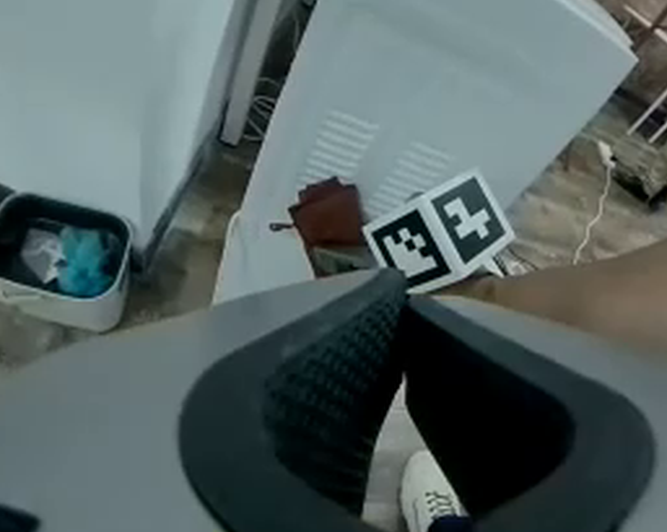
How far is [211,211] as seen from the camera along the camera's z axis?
3.298 feet

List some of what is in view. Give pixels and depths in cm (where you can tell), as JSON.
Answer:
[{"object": "white shoe", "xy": [424, 496]}, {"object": "dispenser", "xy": [426, 50], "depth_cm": 26.8}]

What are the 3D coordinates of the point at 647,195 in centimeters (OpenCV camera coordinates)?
(188.1, -27.8, 193.1)

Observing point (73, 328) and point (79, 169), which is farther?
point (73, 328)

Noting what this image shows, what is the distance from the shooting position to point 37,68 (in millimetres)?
454

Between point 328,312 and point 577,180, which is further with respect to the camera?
point 577,180

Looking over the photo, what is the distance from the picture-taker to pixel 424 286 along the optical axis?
0.29 metres

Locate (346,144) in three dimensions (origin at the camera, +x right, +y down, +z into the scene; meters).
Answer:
(0.011, -0.116, 0.368)

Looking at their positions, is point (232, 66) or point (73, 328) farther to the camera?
point (232, 66)

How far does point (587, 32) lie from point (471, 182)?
157 mm

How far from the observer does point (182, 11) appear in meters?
0.44

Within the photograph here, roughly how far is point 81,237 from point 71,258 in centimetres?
4.4

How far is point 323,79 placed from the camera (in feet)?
1.01

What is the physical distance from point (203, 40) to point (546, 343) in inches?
27.26

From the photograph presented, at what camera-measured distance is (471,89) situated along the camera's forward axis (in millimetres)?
292

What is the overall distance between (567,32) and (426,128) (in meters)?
0.15

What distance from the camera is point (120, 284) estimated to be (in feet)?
2.29

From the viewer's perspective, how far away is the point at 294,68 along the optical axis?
0.995ft
